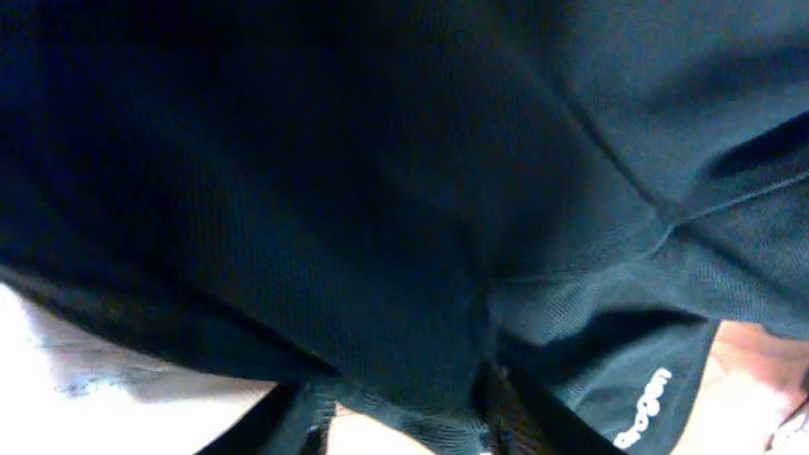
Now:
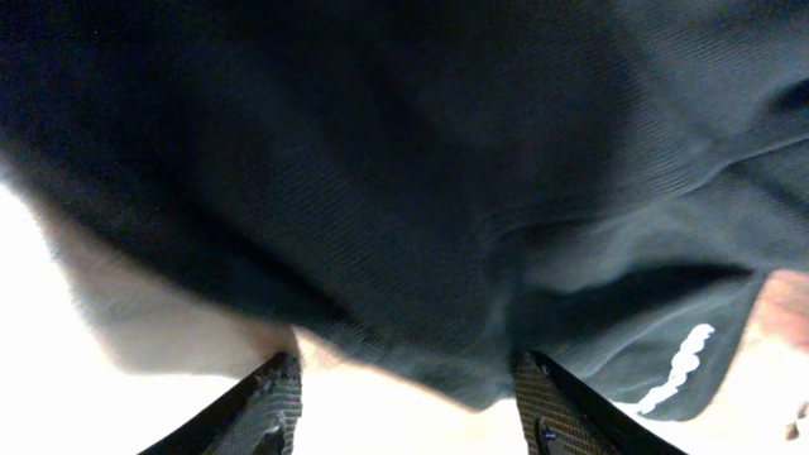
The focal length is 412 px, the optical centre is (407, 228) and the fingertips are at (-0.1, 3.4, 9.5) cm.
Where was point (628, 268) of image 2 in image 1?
[591, 318]
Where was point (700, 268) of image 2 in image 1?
[657, 314]
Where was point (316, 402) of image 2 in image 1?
out of view
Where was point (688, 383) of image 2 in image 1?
[651, 428]
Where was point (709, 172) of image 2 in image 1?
[661, 236]
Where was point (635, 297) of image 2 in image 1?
[599, 345]
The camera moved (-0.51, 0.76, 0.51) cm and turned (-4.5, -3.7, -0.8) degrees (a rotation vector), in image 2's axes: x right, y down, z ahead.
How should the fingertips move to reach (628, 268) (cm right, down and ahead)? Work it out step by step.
In image 1: (591, 318)
Lens distortion: small
Without the rotation = (591, 318) rotated by (4.5, 3.7, 0.8) degrees = (620, 290)
Disparity in y = 290 - 268 = 22 px
Pixels from centre = 290 - 228 = 62 px
Depth = (focal length · move down - pixels from centre · move ahead) / disparity = (412 · 0.76 - 62 · 0.51) / 22 = (313.12 - 31.62) / 22 = 281.5 / 22 = 12.8 cm
Right of the camera = (x - centre x) · depth / focal length = (628 - 407) · 12.8 / 412 = 6.9 cm
Down from the camera = (y - centre y) · depth / focal length = (268 - 228) · 12.8 / 412 = 1.2 cm
Offset = (right, down, depth) - fingertips = (6.9, 1.2, 12.8) - (-0.1, 3.4, 9.5) = (7.0, -2.2, 3.3) cm
Between the fingers? no
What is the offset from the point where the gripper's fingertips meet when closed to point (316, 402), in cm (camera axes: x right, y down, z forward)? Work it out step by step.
In image 1: out of view, so can't triangulate
Depth by eye ≈ 10.3 cm
Right of the camera = (x - centre x) · depth / focal length = (316 - 407) · 10.3 / 412 = -2.3 cm
Down from the camera = (y - centre y) · depth / focal length = (402 - 228) · 10.3 / 412 = 4.4 cm
Offset = (right, down, depth) - fingertips = (-2.3, 4.4, 10.3) - (-0.1, 3.4, 9.5) = (-2.2, 1.0, 0.8) cm
Between the fingers? maybe
